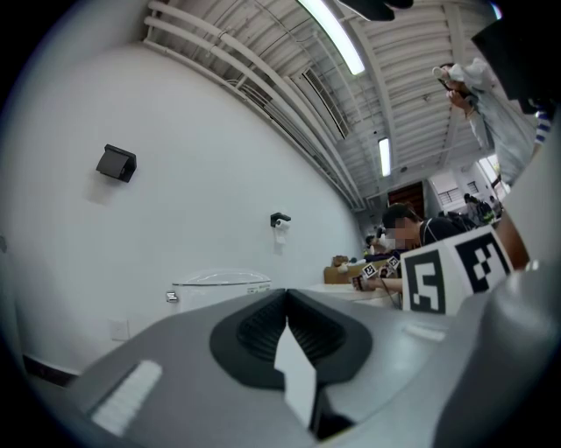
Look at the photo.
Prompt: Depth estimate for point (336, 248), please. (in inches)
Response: 87.4 in.

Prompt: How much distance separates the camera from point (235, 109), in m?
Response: 1.135 m.

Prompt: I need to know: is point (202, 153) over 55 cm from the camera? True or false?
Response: True.

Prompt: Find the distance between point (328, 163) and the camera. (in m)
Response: 2.476 m.

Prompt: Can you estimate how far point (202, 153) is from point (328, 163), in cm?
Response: 237.8 cm.

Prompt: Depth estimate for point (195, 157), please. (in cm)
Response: 72.4 cm.

